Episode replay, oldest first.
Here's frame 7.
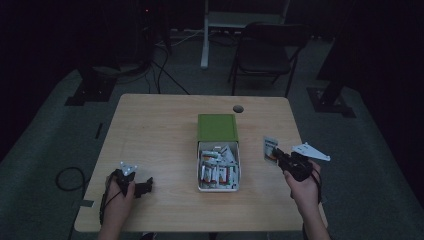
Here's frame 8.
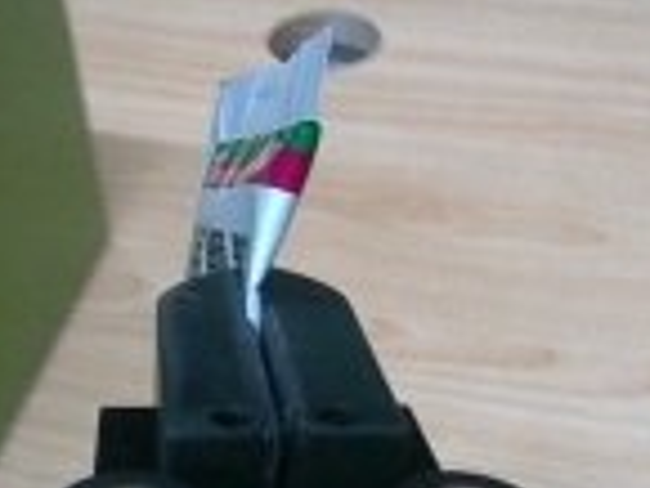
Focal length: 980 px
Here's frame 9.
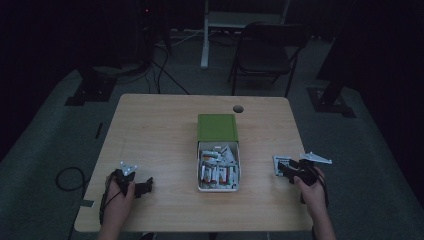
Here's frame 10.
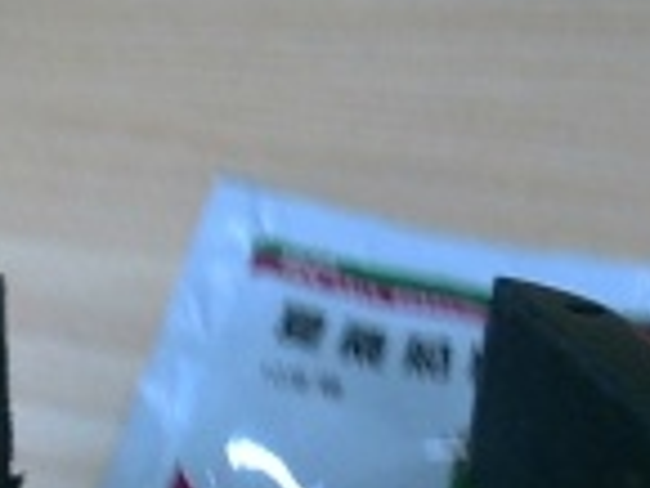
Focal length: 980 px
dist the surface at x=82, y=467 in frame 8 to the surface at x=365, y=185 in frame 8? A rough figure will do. Somewhere around 0.15 m.
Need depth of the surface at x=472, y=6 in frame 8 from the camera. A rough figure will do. About 0.46 m.
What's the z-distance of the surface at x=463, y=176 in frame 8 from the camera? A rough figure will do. 0.37 m from the camera.
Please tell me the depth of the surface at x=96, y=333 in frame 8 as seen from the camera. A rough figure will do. Its depth is about 0.31 m.
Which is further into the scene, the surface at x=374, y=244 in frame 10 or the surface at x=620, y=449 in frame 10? the surface at x=374, y=244 in frame 10
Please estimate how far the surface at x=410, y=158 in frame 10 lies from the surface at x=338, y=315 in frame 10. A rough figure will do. Close to 0.04 m.
